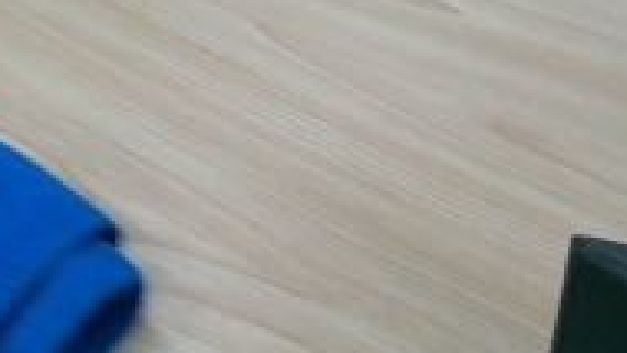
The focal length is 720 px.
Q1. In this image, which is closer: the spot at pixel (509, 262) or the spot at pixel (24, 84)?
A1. The spot at pixel (509, 262)

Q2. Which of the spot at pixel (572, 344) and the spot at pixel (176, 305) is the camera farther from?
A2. The spot at pixel (176, 305)

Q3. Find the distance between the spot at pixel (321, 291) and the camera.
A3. 194 millimeters

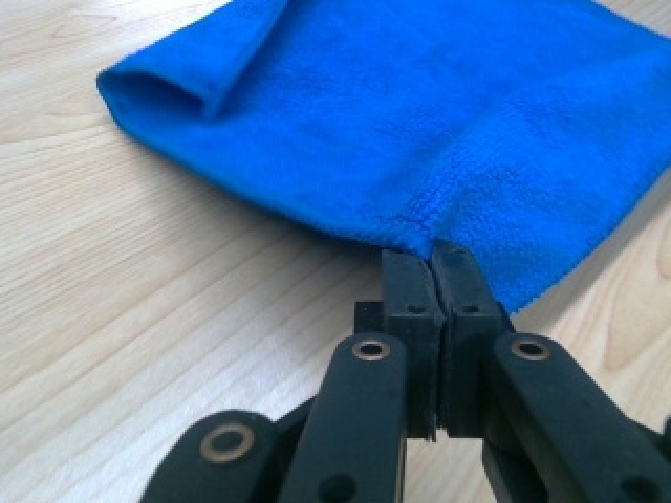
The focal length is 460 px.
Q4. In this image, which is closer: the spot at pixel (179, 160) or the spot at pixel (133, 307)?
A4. The spot at pixel (133, 307)

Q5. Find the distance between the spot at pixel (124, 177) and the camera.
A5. 191 millimeters

